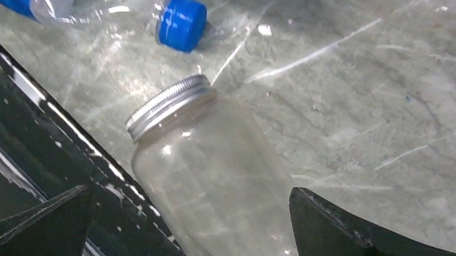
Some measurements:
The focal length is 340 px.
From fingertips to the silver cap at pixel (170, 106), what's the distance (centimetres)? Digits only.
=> 4.3
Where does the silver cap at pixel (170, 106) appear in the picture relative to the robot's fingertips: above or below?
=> above
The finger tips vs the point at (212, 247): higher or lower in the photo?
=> higher
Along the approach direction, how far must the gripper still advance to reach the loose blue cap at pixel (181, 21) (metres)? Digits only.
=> 0.092
